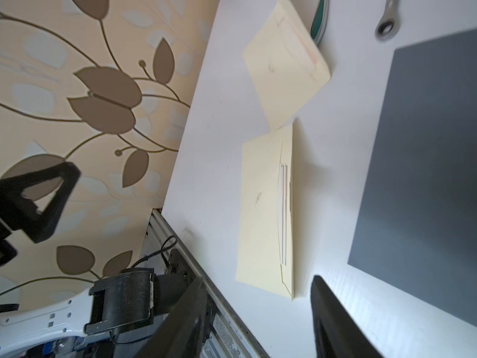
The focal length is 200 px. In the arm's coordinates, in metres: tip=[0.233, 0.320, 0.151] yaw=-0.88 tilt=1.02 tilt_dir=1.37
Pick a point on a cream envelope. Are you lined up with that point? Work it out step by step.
Cream envelope: at (265, 225)
Going straight down, the gripper lands at: (366, 261)
Offset right in the image: about -0.133 m
Offset up in the image: about 0.034 m
Image right, in the arm's axes = (cos(yaw), sin(yaw)) = (cos(-0.88), sin(-0.88)) = (0.637, -0.771)
Image up, in the arm's axes = (-sin(yaw), cos(yaw)) = (0.771, 0.637)
Move = offset right * image right + offset up * image up = -0.133 * (0.637, -0.771) + 0.034 * (0.771, 0.637) = (-0.059, 0.124) m
Target = tip + move = (0.233, 0.320) + (-0.059, 0.124) = (0.174, 0.444) m
Length of the move = sqrt((-0.059)^2 + 0.124^2) = 0.137 m
Lined up (within 0.02 m)? 0.137 >= 0.02, so no
